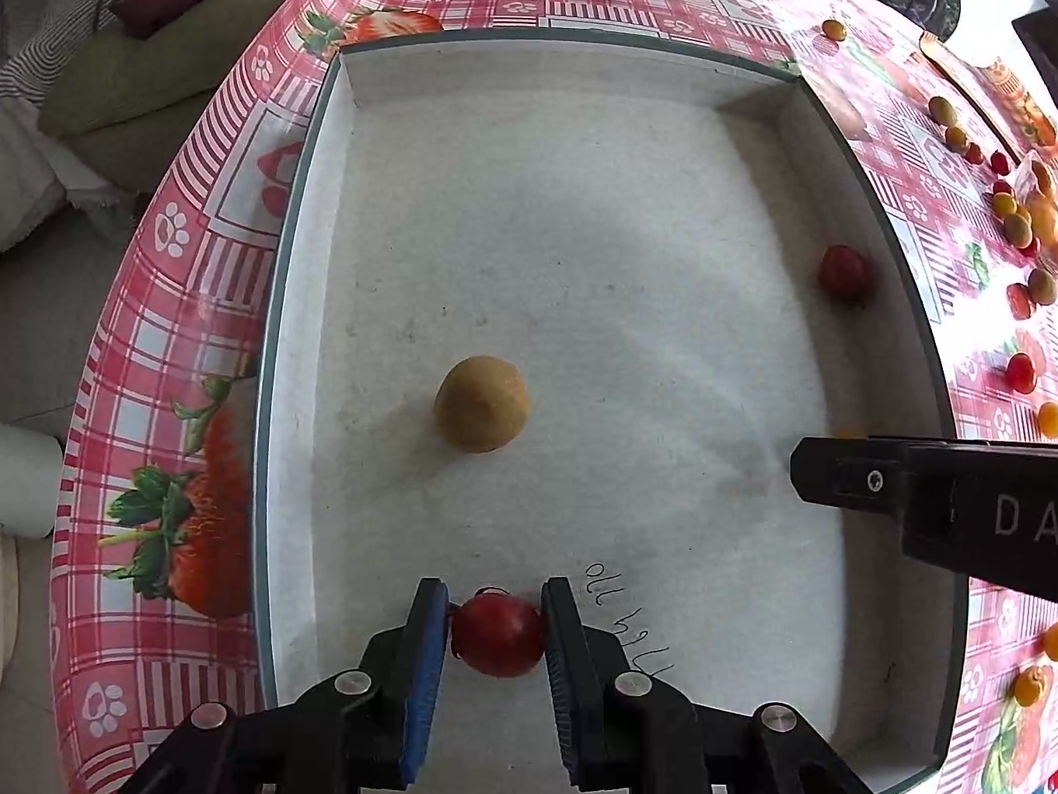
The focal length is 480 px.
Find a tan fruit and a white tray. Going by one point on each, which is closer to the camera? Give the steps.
Tan fruit: pixel (483, 399), depth ≈ 11.7 cm
White tray: pixel (617, 216), depth ≈ 15.1 cm
Depths: 11.7 < 15.1
Closer: tan fruit
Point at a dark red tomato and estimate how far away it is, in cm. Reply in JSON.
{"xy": [497, 631], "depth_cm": 10.7}
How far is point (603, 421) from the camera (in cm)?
13.8
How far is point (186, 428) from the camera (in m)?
0.13
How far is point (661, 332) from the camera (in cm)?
14.3
